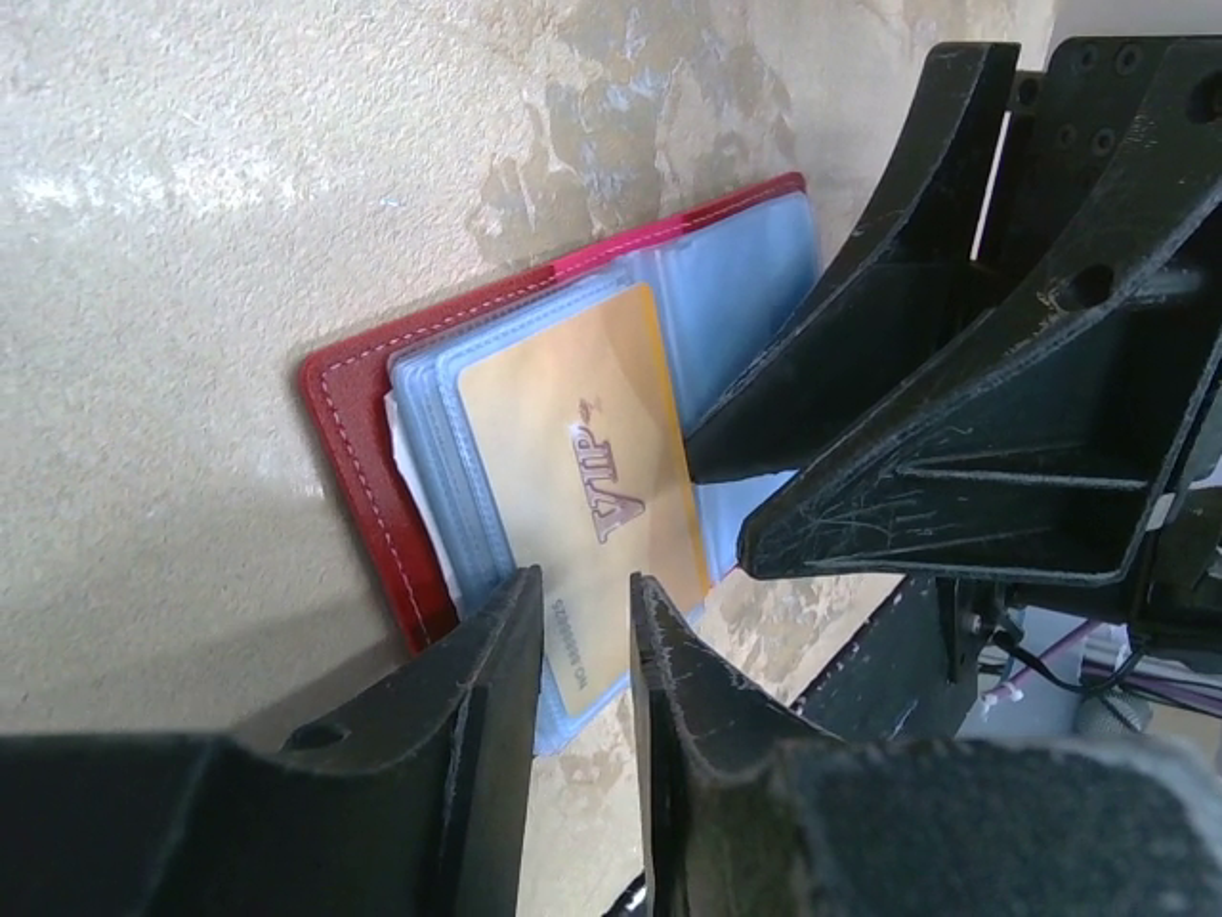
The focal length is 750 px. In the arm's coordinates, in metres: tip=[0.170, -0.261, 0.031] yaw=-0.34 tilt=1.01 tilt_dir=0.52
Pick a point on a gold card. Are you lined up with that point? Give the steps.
Gold card: at (569, 409)
Spot straight below the gripper: (548, 577)
Gap right in the picture ≈ 0.006 m
Gap up in the picture ≈ 0.035 m
Picture right, in the arm's axes = (cos(yaw), sin(yaw)) = (cos(-0.34), sin(-0.34)) = (0.943, -0.333)
Picture up, in the arm's axes = (-sin(yaw), cos(yaw)) = (0.333, 0.943)
Move = gap right × picture right + gap up × picture up = 0.006 × (0.943, -0.333) + 0.035 × (0.333, 0.943) = (0.017, 0.031) m
Target = tip + move = (0.170, -0.261) + (0.017, 0.031) = (0.187, -0.230) m
Distance to move = √(0.017² + 0.031²) = 0.035 m
Lined up (within 0.02 m)? 0.035 ≥ 0.02, so no
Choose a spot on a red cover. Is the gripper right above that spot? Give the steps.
Red cover: at (340, 381)
Spot straight below the gripper: (548, 577)
Gap right in the picture ≈ -0.040 m
Gap up in the picture ≈ 0.041 m
Picture right, in the arm's axes = (cos(yaw), sin(yaw)) = (cos(-0.34), sin(-0.34)) = (0.943, -0.333)
Picture up, in the arm's axes = (-sin(yaw), cos(yaw)) = (0.333, 0.943)
Move = gap right × picture right + gap up × picture up = -0.040 × (0.943, -0.333) + 0.041 × (0.333, 0.943) = (-0.024, 0.052) m
Target = tip + move = (0.170, -0.261) + (-0.024, 0.052) = (0.146, -0.209) m
Distance to move = √((-0.024)² + 0.052²) = 0.057 m
Lined up (within 0.02 m)? 0.057 ≥ 0.02, so no
